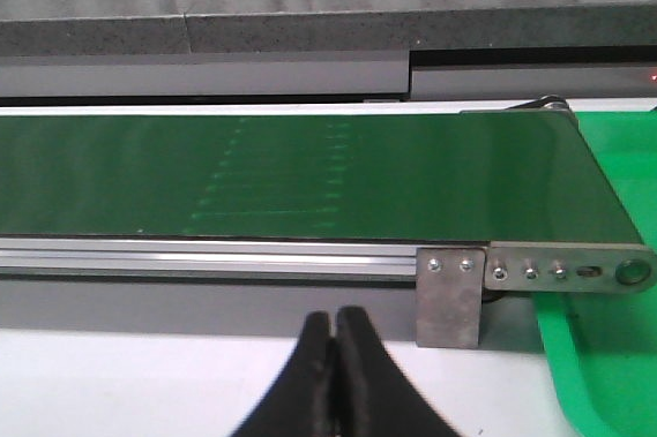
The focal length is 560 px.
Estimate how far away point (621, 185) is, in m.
0.440
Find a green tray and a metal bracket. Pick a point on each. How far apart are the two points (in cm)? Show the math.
Green tray: pixel (626, 355), depth ≈ 30.0 cm
Metal bracket: pixel (448, 272), depth ≈ 28.7 cm
Difference across the image ≈ 10.6 cm
Depth difference = 30.0 − 28.7 = 1.3 cm
Total distance = √(difference across the image² + depth difference²) = √(10.6² + 1.3²) = 10.7 cm
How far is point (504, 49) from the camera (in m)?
0.556
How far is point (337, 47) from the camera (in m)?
0.568
